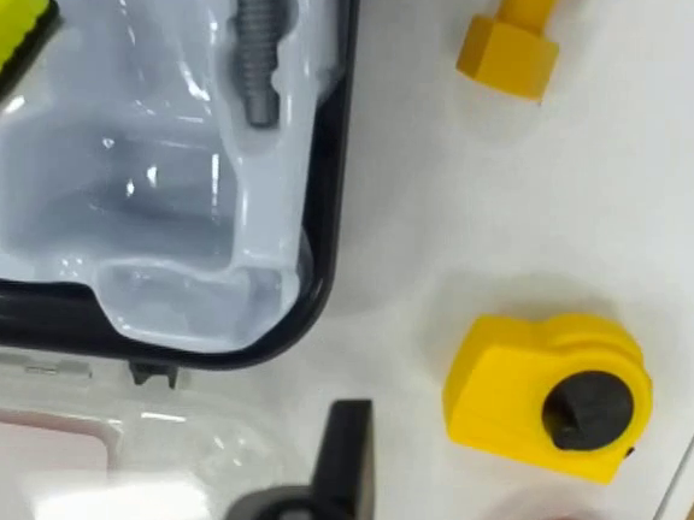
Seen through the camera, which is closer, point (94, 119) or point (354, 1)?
point (354, 1)

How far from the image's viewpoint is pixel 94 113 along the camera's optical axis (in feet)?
0.933

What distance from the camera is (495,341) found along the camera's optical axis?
27.6 cm

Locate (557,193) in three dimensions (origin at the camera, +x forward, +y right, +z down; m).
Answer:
(0.293, 0.071, -0.023)

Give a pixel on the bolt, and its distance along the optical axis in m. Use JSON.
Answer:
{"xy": [256, 13], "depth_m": 0.244}

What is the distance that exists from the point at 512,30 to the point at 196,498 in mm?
202

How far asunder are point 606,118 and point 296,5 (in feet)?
0.357

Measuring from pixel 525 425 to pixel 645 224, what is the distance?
0.080 m

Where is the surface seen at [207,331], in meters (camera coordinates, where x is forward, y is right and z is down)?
(0.271, -0.041, 0.022)

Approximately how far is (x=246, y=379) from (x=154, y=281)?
0.214ft

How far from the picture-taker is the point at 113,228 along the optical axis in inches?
11.34

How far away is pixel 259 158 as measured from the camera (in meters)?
0.251

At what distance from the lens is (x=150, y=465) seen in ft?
1.088

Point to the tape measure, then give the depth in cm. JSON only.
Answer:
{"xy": [507, 394], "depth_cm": 27.7}

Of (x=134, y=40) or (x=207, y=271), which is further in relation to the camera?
(x=134, y=40)

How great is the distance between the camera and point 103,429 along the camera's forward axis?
1.085ft

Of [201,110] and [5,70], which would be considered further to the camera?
[201,110]

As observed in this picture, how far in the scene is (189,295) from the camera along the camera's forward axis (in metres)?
0.273

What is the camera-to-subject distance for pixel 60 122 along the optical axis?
27.0 centimetres
